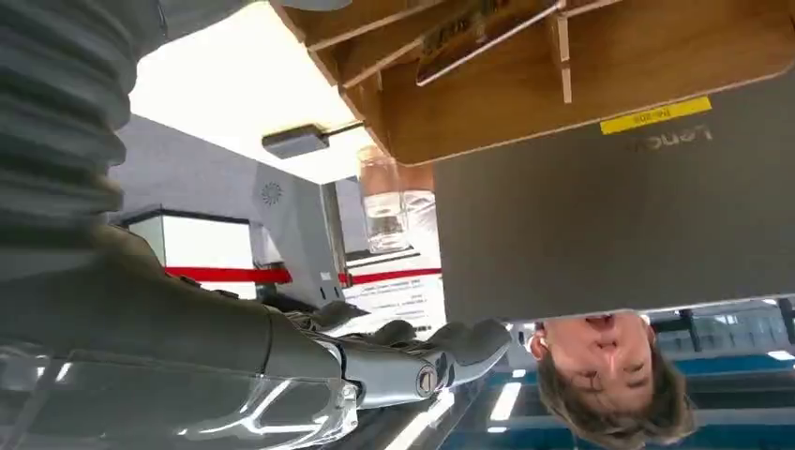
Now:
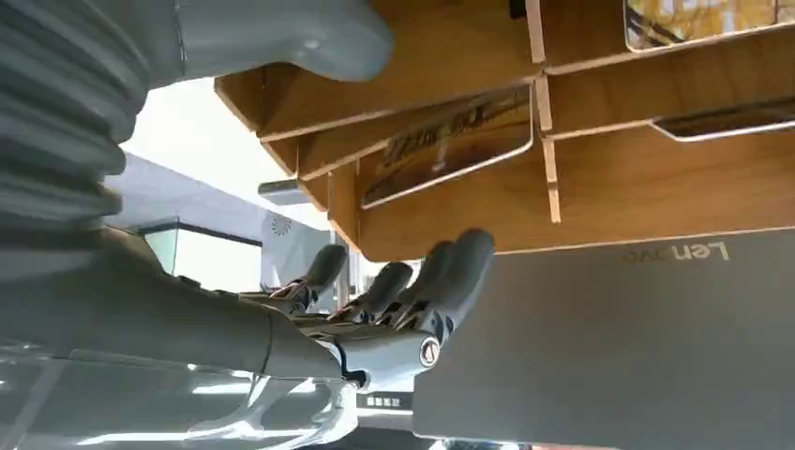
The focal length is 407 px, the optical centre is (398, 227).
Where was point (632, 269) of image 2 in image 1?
[629, 159]
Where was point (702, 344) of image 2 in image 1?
[695, 213]
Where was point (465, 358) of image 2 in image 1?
[487, 259]
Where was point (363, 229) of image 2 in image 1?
[393, 137]
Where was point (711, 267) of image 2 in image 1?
[699, 147]
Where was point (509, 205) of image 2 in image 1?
[525, 95]
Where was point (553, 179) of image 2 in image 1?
[566, 58]
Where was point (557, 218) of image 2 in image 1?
[568, 99]
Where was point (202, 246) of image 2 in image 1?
[189, 230]
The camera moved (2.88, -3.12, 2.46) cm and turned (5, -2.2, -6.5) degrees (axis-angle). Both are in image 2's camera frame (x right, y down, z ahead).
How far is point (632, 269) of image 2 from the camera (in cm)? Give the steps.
In image 1: (629, 159)
Lens distortion: small
Corrected for the turn = (629, 159) rotated by (-5, 2.2, 6.5) degrees = (652, 222)
Parallax in y = 222 - 269 = -47 px
Pixels from centre = 222 - 227 = -5 px
Depth = (focal length * move down - pixels from centre * move ahead) / parallax = (407 * (-3.12) - (-5) * 2.46) / (-47) = (-1269.84 - (-12.3)) / (-47) = -1257.54 / (-47) = 26.8 cm
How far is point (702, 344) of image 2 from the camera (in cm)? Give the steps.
In image 1: (695, 213)
Lens distortion: small
Corrected for the turn = (695, 213) rotated by (-5, 2.2, 6.5) degrees = (719, 284)
Parallax in y = 284 - 344 = -60 px
Pixels from centre = 284 - 227 = 57 px
Depth = (focal length * move down - pixels from centre * move ahead) / parallax = (407 * (-3.12) - 57 * 2.46) / (-60) = (-1269.84 - 140.22) / (-60) = -1410.06 / (-60) = 23.5 cm
